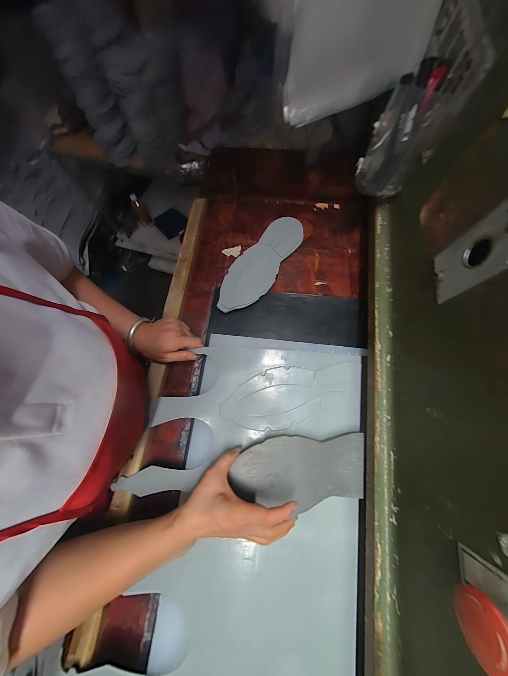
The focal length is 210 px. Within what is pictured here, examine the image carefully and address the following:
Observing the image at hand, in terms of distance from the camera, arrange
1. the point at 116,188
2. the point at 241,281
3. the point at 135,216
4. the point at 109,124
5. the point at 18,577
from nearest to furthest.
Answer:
1. the point at 18,577
2. the point at 241,281
3. the point at 109,124
4. the point at 116,188
5. the point at 135,216

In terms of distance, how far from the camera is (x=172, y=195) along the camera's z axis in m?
1.07

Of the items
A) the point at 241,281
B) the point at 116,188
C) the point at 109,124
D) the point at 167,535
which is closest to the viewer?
the point at 167,535

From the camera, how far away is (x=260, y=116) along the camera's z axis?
802 mm

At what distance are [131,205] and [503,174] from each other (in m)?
1.45

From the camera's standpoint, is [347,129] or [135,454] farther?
[347,129]

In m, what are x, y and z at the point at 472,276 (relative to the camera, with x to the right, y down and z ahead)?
(0.209, -0.059, 0.205)

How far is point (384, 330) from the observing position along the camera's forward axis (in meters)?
0.33

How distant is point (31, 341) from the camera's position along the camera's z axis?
0.617ft

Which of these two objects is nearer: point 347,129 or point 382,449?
point 382,449

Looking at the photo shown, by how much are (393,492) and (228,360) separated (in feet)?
0.97

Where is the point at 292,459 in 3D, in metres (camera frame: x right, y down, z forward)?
(0.057, 0.182, 0.322)

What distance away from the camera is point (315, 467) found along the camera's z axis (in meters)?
0.32

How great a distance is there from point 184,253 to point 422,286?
43.1 cm

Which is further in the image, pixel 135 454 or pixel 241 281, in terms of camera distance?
pixel 241 281

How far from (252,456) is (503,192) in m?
0.40

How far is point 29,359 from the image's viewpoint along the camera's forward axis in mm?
187

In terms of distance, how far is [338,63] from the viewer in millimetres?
337

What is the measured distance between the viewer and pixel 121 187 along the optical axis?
44.43 inches

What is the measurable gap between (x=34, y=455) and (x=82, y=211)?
56.11 inches

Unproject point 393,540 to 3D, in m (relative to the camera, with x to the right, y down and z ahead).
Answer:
(0.167, 0.243, 0.257)

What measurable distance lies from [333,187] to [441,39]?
0.23m

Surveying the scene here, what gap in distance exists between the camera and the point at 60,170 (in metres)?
1.01
